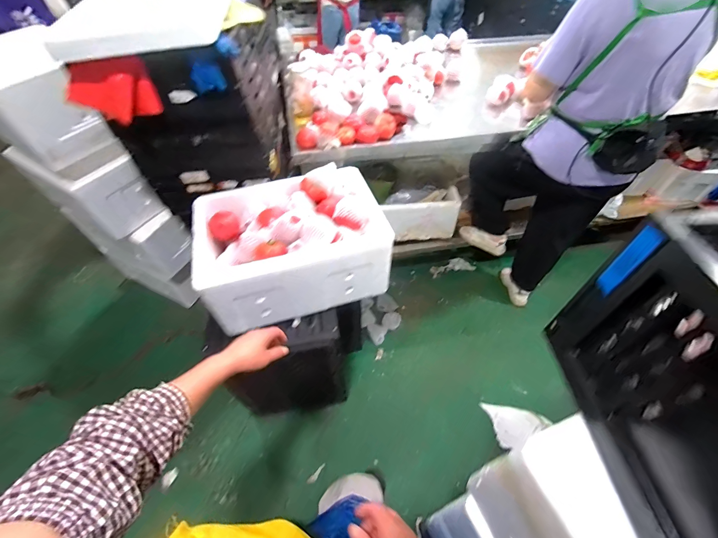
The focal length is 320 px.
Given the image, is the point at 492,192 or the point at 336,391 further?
the point at 492,192

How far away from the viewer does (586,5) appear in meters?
0.84

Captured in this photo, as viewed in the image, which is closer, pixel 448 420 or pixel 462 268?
pixel 448 420

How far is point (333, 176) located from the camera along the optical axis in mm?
972

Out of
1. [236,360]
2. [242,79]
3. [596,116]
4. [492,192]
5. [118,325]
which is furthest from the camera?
[118,325]

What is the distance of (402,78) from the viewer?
4.513 ft

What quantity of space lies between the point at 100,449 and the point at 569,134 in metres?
1.35

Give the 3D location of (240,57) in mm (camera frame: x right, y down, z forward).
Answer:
(-313, -558, 836)

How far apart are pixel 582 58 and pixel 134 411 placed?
128.6 cm

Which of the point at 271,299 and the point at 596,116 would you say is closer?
the point at 271,299

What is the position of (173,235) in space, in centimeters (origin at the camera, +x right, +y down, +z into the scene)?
(-80.2, -14.7, 137.9)

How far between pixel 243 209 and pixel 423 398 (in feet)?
3.51

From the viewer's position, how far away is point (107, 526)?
29.2cm

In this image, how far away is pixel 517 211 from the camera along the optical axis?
1548 mm

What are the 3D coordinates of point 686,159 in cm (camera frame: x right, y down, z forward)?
(162.1, -54.0, 156.9)

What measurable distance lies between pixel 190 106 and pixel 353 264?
1.981 feet

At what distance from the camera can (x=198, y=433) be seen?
128.7 cm

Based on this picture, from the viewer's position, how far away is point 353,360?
57.73 inches

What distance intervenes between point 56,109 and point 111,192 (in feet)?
0.99

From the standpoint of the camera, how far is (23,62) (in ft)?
3.03

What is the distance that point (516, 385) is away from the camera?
1360 millimetres

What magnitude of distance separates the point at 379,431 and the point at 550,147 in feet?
4.05

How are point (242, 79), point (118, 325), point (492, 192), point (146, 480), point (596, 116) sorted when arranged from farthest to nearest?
1. point (118, 325)
2. point (492, 192)
3. point (596, 116)
4. point (242, 79)
5. point (146, 480)
